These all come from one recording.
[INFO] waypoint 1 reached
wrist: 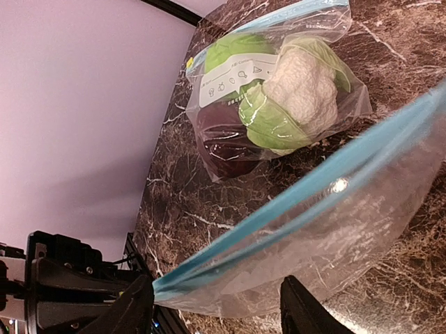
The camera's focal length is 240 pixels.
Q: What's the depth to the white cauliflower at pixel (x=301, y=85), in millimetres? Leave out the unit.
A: 167
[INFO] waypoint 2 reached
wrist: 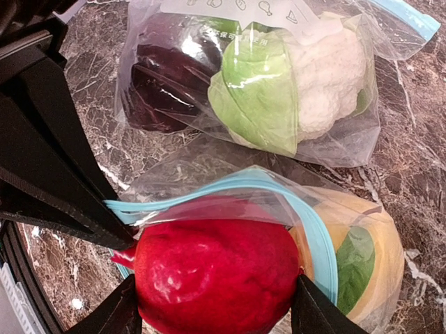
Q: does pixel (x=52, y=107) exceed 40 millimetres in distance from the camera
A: Yes
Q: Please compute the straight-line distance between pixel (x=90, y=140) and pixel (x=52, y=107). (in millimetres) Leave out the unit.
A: 209
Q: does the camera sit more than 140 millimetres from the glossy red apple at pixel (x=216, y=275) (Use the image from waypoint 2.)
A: No
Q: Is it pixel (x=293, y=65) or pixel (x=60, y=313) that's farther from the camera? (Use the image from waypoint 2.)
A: pixel (x=60, y=313)
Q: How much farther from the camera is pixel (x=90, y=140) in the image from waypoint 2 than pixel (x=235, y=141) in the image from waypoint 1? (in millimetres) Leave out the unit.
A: 34
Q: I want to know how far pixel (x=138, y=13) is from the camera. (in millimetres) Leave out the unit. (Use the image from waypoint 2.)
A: 132
